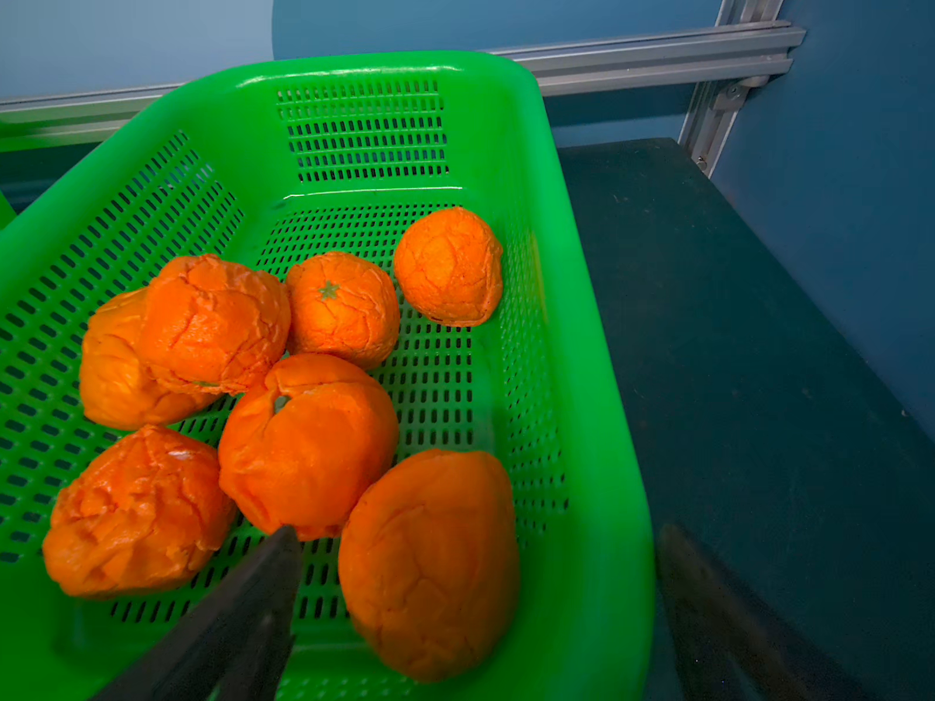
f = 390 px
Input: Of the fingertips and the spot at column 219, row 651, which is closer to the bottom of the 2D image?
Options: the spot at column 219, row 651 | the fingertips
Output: the spot at column 219, row 651
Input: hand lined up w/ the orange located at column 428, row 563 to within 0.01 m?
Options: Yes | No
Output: No
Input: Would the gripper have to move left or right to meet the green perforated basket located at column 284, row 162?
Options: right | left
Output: left
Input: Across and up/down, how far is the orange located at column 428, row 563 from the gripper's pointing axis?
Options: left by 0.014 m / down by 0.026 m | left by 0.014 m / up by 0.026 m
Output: left by 0.014 m / down by 0.026 m
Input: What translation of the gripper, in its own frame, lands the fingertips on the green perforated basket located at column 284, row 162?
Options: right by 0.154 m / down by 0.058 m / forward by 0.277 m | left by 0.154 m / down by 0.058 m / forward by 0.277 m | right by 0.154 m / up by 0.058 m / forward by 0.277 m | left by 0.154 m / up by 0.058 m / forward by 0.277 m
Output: left by 0.154 m / up by 0.058 m / forward by 0.277 m
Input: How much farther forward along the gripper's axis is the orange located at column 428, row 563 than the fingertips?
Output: 0.015 m
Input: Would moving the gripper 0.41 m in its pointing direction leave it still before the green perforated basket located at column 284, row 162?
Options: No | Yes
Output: No
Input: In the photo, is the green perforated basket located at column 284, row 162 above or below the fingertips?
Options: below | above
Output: above
